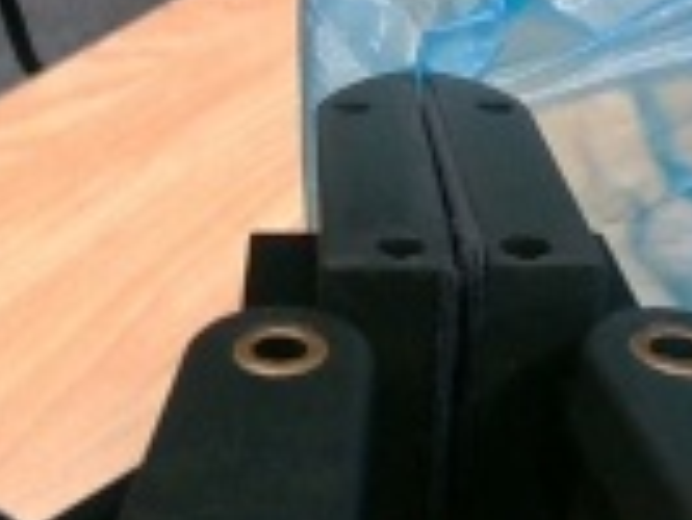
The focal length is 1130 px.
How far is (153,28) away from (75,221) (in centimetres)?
9.6

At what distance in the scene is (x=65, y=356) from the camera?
0.363 m

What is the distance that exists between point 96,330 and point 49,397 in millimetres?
27

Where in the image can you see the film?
[429, 101]

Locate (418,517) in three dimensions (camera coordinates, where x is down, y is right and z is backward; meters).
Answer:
(0.019, 0.005, -0.087)

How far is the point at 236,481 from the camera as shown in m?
0.063

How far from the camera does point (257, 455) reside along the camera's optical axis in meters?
0.065

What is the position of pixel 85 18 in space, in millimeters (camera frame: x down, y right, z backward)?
(-291, -313, -1325)

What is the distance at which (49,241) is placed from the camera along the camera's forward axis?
38.9cm

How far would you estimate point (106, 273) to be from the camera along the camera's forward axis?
38.0 cm

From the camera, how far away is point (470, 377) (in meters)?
0.083

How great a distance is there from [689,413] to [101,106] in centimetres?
37.7

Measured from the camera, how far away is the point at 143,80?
16.92 inches

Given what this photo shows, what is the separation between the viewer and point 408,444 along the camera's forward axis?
0.085 meters
